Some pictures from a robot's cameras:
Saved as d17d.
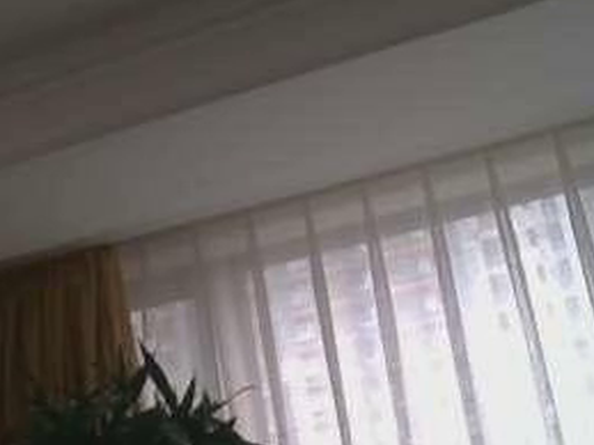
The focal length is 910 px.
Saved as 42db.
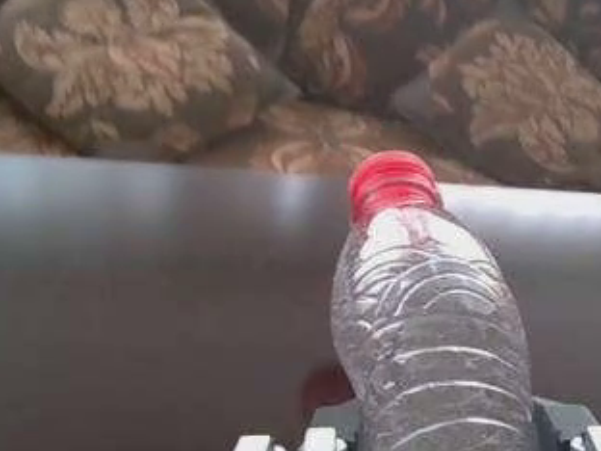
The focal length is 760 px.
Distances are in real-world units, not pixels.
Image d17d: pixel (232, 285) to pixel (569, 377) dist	1.05 m
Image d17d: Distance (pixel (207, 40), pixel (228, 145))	0.31 m
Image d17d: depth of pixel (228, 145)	2.32 m
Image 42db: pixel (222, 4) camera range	1.30 m
